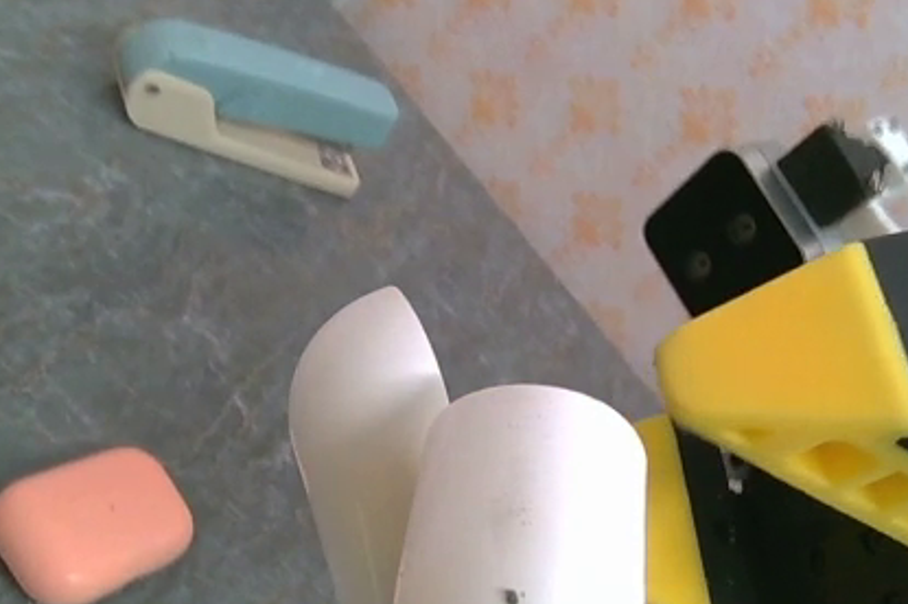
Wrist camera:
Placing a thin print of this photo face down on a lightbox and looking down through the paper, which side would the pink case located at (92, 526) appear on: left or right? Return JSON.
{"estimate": "right"}
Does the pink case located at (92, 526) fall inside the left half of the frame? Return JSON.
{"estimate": "yes"}
